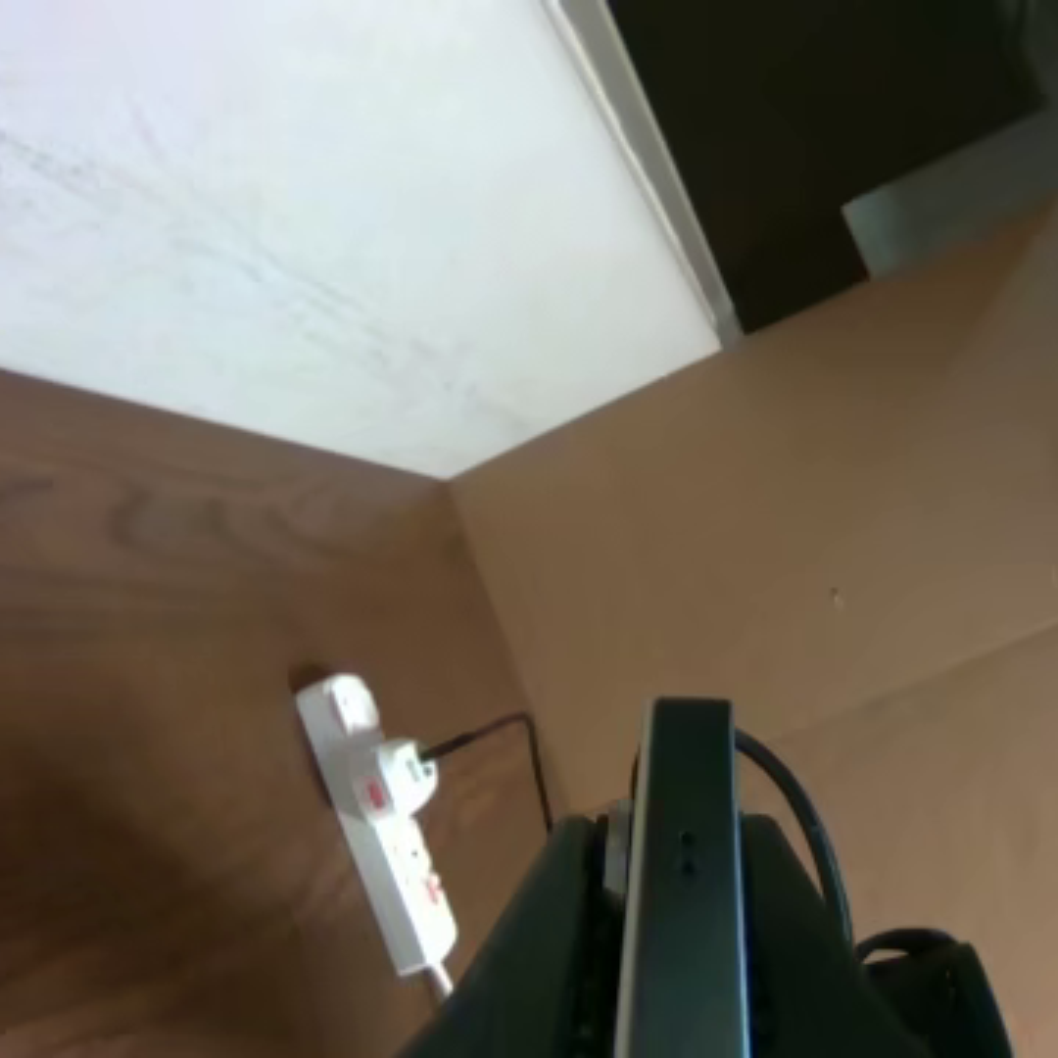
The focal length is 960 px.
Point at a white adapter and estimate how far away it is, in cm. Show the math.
Location: (380, 780)
Edge pixels: (341, 676), (447, 953)
Apparent size = √((447 − 341)² + (953 − 676)²) = 297 px
Real size ≈ 20.6 cm
Depth = focal length × real size / apparent size = 960 × 20.6 / 297 = 66.6 cm
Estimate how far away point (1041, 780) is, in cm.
94.2
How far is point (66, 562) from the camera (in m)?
0.509
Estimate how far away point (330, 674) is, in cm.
71.4
